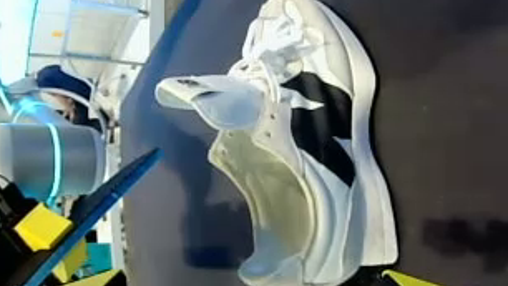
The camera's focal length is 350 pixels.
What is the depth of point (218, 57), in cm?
54.3
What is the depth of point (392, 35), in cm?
27.8
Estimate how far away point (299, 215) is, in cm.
25.9
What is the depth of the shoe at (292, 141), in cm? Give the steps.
Real span ≈ 20.6 cm
Opposite edges: (245, 41), (354, 273)
Span in pixels = sqrt((354 - 245)^2 + (273 - 41)^2) = 256 px
Distance = focal length * real span / span in pixels = 350 * 20.6 / 256 = 28.2 cm
